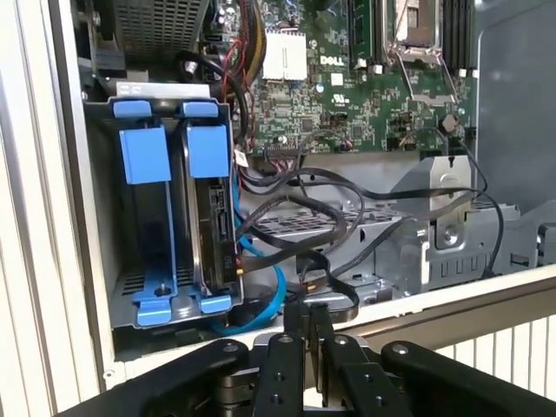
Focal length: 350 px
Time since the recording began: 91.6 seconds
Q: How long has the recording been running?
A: The recording has been running for 91.6 seconds.
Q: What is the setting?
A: Inside an open computer case
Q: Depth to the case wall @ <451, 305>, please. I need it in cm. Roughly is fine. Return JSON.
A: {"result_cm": 23}
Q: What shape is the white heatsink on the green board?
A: Roughly square
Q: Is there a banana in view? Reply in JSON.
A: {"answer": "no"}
